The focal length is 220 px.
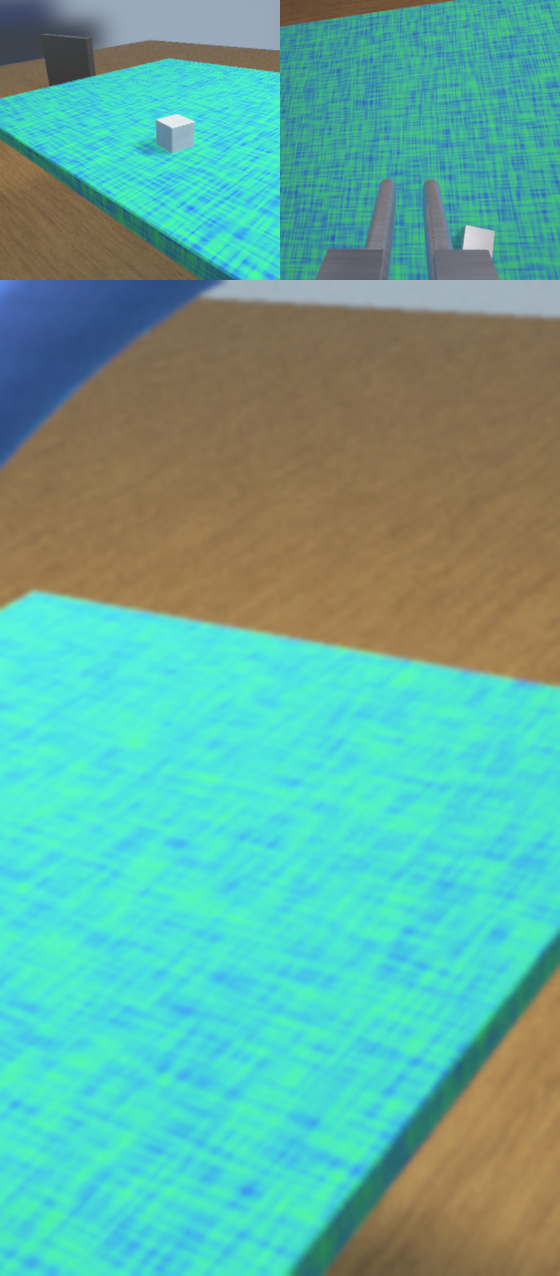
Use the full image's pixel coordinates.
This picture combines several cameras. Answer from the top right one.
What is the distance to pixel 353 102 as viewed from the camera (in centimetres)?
48.3

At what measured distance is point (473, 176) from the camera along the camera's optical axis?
39.1cm

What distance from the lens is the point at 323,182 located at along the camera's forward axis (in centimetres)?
42.0

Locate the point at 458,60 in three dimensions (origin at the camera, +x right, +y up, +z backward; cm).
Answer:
(8.3, 17.0, -49.2)

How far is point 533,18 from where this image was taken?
510 millimetres

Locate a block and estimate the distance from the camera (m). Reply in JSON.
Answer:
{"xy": [478, 239], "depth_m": 0.315}

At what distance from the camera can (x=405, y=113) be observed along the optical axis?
17.99 inches

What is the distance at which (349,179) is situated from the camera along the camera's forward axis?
16.38 inches

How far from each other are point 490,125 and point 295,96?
43.4cm

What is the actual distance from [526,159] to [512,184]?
5.3 centimetres

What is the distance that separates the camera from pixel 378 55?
52.6cm

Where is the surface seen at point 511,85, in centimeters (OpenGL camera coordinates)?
(18.1, 10.7, -45.2)

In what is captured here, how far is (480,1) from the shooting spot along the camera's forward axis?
1.807ft

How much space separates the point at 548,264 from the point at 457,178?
183 mm
